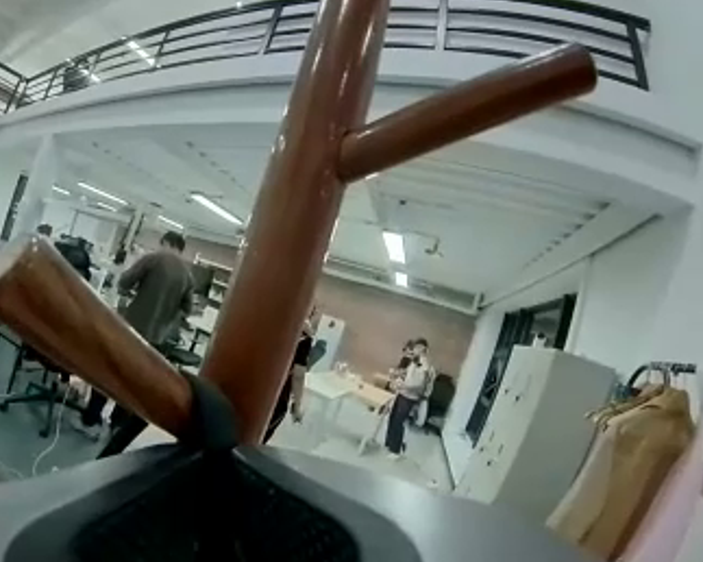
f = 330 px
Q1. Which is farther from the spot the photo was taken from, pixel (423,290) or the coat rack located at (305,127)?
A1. pixel (423,290)

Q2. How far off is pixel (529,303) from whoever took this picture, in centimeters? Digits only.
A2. 495

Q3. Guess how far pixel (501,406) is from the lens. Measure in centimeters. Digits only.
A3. 250

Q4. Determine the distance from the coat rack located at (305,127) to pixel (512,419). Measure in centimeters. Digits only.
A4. 252

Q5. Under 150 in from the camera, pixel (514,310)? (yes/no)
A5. No.

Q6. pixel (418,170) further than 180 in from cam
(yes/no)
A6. No.

